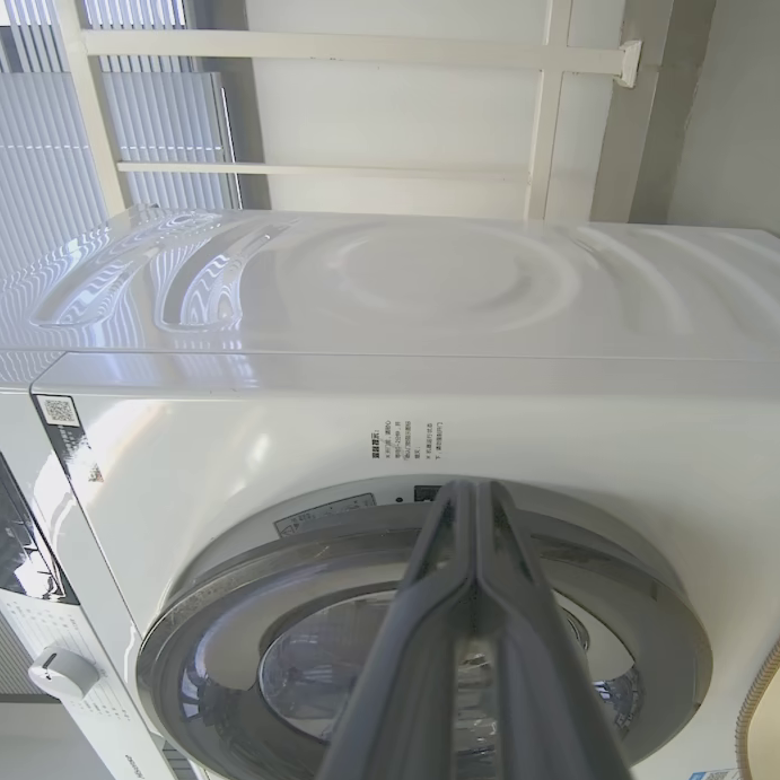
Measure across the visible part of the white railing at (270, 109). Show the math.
Real size ≈ 78.8 cm
Opposite edges: (79, 109), (558, 109)
Size in pixels = 558 − 79 = 479 px
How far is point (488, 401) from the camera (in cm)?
33.3
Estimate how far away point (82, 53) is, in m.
0.816
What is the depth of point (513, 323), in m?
0.412
